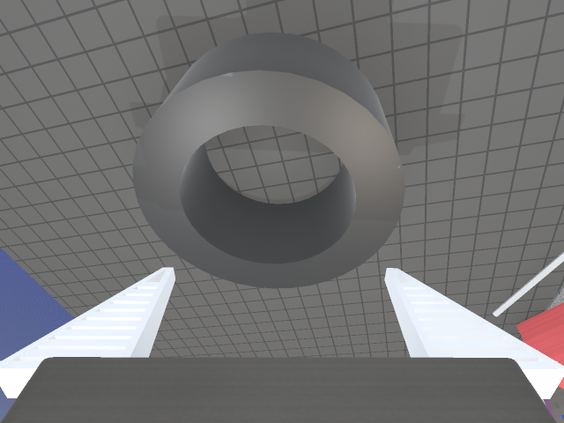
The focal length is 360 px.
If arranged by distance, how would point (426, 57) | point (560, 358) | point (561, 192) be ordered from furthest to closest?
point (560, 358)
point (561, 192)
point (426, 57)

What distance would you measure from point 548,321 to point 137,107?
309 mm

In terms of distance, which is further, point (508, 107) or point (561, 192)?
point (561, 192)

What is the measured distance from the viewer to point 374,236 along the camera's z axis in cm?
16.3

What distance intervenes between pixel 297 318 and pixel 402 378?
224mm

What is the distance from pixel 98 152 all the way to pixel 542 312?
0.326m

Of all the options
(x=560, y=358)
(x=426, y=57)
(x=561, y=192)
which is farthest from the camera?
(x=560, y=358)

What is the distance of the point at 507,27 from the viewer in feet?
0.484

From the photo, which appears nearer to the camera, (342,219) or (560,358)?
(342,219)

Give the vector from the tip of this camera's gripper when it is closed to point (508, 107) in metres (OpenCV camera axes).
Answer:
(0.108, -0.073, 0.035)

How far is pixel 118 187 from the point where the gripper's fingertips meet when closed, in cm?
13.3

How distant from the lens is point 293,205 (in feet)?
0.695

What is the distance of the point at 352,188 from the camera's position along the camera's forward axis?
16.2 cm

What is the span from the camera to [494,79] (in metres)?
0.161

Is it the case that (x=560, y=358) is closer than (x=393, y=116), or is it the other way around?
(x=393, y=116)

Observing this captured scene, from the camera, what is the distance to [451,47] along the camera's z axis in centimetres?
15.4

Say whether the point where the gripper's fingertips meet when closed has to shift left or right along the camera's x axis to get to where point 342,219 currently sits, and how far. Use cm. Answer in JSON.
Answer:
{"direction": "right", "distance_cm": 3.0}

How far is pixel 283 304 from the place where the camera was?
282mm

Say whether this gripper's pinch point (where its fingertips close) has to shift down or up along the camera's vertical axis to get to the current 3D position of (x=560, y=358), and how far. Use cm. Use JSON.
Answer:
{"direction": "down", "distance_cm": 7.7}

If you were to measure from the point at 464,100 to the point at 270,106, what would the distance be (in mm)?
101

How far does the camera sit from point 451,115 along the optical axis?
173mm

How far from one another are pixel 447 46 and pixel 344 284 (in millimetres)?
167

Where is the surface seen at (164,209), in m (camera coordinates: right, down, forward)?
(-0.053, -0.001, 0.160)

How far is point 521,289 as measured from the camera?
9.84 inches

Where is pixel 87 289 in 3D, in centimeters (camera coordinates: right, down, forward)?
(-15.5, 6.2, 28.5)

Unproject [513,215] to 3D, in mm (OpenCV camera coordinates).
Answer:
(137, 2, 211)

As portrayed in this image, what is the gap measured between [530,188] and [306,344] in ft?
0.699
